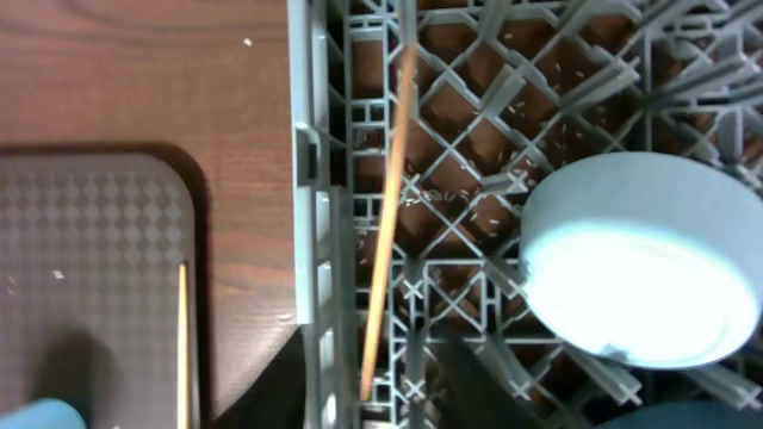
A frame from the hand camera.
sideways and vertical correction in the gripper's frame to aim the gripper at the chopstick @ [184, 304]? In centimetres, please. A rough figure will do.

Left 16 centimetres / down 12 centimetres.

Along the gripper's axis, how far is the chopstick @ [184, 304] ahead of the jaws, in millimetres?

176 millimetres.

